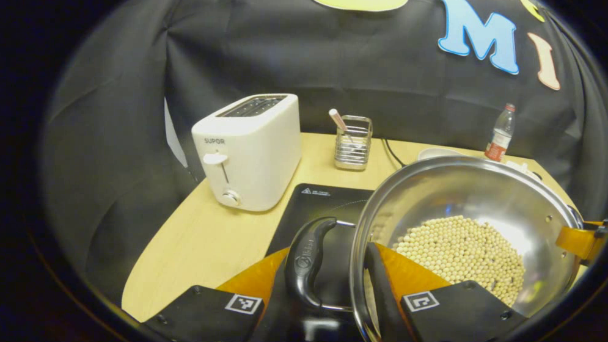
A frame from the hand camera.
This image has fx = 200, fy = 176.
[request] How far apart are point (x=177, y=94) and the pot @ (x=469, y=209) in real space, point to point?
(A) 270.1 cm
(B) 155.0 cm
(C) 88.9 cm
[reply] (C) 88.9 cm
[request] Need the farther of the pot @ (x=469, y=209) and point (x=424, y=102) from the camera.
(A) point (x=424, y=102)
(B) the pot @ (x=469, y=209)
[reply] (A) point (x=424, y=102)
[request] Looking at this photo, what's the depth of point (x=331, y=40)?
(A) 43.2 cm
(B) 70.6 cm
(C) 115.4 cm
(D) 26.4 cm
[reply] (A) 43.2 cm
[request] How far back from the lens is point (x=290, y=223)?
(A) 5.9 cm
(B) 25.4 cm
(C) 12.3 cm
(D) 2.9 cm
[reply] (B) 25.4 cm
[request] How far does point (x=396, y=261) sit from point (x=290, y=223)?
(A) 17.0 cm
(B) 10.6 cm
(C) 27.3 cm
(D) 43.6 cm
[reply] (A) 17.0 cm
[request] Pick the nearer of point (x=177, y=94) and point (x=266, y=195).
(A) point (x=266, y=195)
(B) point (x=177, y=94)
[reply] (A) point (x=266, y=195)
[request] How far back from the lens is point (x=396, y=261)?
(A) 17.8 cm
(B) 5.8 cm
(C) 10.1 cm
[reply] (C) 10.1 cm
